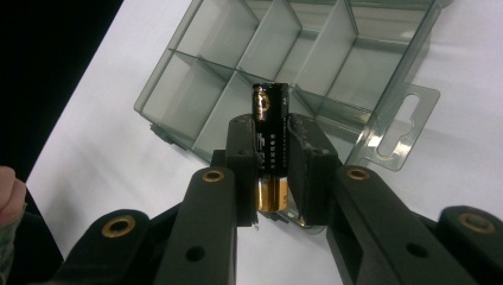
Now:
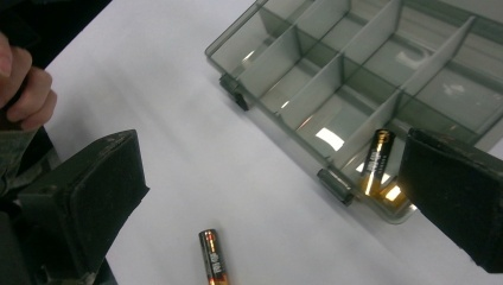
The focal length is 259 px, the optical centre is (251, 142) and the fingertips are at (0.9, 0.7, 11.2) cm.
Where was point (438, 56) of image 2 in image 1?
[323, 39]
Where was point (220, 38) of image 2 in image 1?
[144, 91]
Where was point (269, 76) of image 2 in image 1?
[202, 110]
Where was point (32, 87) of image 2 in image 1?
out of view
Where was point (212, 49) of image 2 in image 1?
[141, 103]
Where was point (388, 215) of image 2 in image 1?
[303, 227]
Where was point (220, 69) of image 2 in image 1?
[149, 120]
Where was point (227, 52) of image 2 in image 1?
[158, 100]
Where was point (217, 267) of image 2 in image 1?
out of view
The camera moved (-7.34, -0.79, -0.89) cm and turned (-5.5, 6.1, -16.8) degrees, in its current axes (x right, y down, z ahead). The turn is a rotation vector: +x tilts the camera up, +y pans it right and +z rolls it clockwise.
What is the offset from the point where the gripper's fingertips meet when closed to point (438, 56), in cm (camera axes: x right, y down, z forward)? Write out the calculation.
Same point in image 1: (323, 39)
Lens distortion: small
With the camera's turn undone = (323, 39) rotated by (5.5, -6.1, 16.8) degrees = (327, 35)
Parallax in x = 327 - 438 = -111 px
Pixels from centre = 327 - 251 = 76 px
Depth = (focal length × move right - pixels from centre × move ahead) / parallax = (259 × (-7.34) - 76 × (-0.89)) / (-111) = (-1901.06 - (-67.64)) / (-111) = -1833.42 / (-111) = 16.5 cm
Right of the camera ≈ 12.1 cm
Down from the camera ≈ -5.5 cm
From the fingertips = (right, down, depth) - fingertips = (12.1, -5.5, 16.5) - (0.9, 0.7, 11.2) = (11.2, -6.2, 5.3) cm
Between the fingers? no
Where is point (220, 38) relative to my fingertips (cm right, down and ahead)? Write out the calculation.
Same point in image 1: (144, 91)
Lens distortion: small
With the camera's turn undone = (144, 91) rotated by (5.5, -6.1, 16.8) degrees = (132, 26)
Parallax in x = 132 - 220 = -88 px
Pixels from centre = 132 - 251 = -119 px
Depth = (focal length × move right - pixels from centre × move ahead) / parallax = (259 × (-7.34) - (-119) × (-0.89)) / (-88) = (-1901.06 - 105.91) / (-88) = -2006.97 / (-88) = 22.8 cm
Right of the camera = (x - centre x) × depth / focal length = (220 - 251) × 22.8 / 259 = -2.7 cm
Down from the camera = (y - centre y) × depth / focal length = (38 - 142) × 22.8 / 259 = -9.2 cm
From the fingertips = (right, down, depth) - fingertips = (-2.7, -9.2, 22.8) - (0.9, 0.7, 11.2) = (-3.6, -9.9, 11.6) cm
Between the fingers? no
